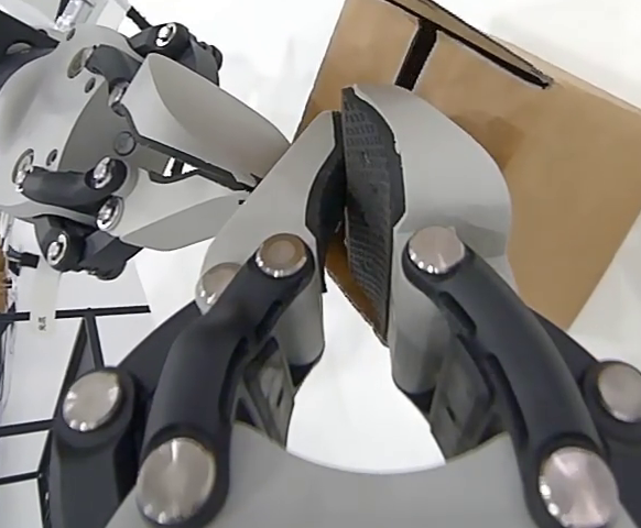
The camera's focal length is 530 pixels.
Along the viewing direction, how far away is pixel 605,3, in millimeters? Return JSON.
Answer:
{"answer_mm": 161}
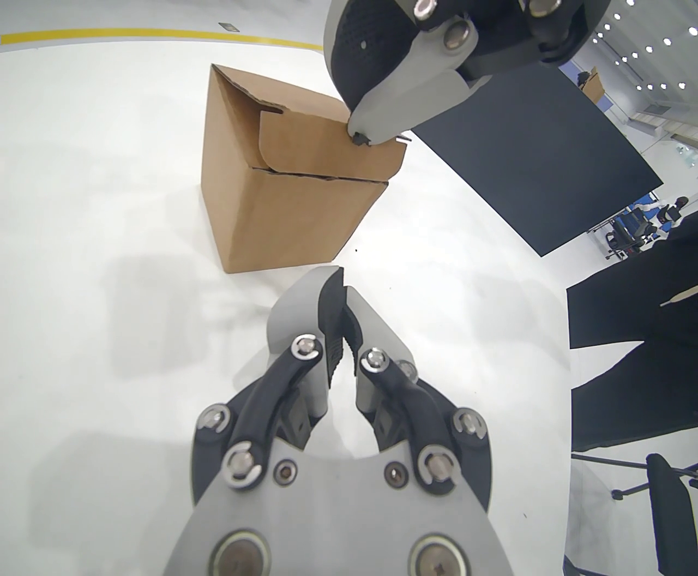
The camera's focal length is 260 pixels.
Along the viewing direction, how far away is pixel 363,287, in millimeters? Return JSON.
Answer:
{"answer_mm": 213}
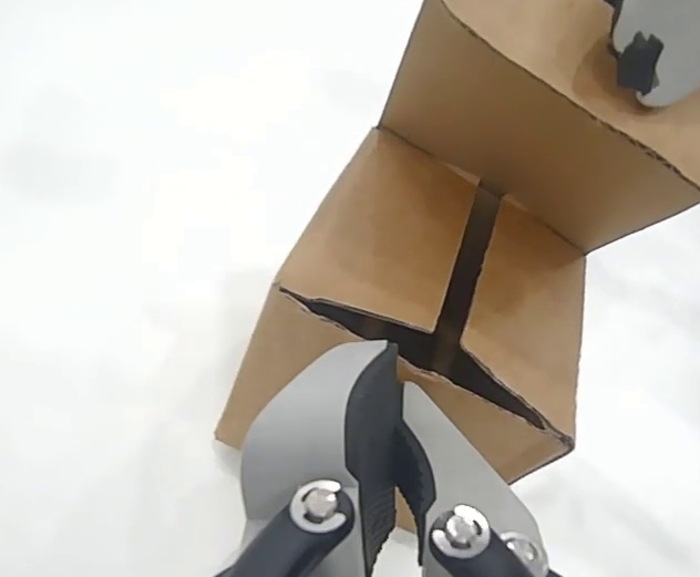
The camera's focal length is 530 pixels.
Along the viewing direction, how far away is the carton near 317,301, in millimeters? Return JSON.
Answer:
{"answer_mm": 122}
